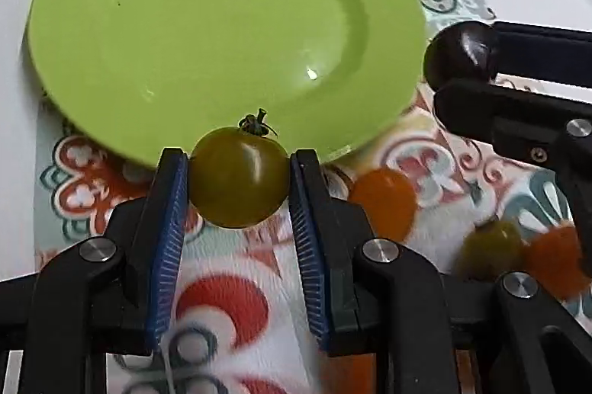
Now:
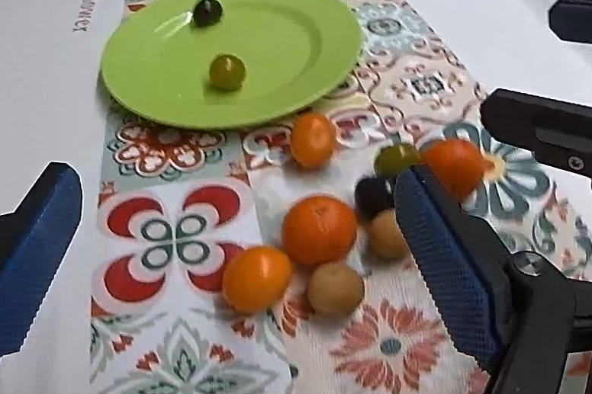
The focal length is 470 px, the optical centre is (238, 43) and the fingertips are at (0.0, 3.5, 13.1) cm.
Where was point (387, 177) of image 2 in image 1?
[478, 263]
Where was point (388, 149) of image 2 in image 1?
[487, 226]
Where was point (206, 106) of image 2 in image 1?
[189, 114]
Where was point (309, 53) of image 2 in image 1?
[346, 38]
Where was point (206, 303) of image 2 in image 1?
out of view
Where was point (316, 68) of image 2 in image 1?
[367, 72]
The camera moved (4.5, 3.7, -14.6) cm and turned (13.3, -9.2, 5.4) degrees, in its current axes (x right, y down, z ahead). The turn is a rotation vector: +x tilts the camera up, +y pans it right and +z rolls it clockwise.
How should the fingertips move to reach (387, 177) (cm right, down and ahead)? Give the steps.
Match in image 1: (478, 263)
Lens distortion: too large to triangulate
Depth ~ 25.0 cm
Right of the camera ~ 8.5 cm
Down from the camera ~ 7.6 cm
From the fingertips = (right, down, depth) - fingertips = (8.5, 7.6, 25.0) - (0.0, 3.5, 13.1) = (8.5, 4.1, 11.9) cm
Would the fingertips close on that exact spot? no
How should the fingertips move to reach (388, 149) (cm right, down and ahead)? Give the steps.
Match in image 1: (487, 226)
Lens distortion: too large to triangulate
Depth ~ 26.5 cm
Right of the camera ~ 9.0 cm
Down from the camera ~ 6.3 cm
From the fingertips = (right, down, depth) - fingertips = (9.0, 6.3, 26.5) - (0.0, 3.5, 13.1) = (9.0, 2.8, 13.4) cm
Would the fingertips close on that exact spot? no
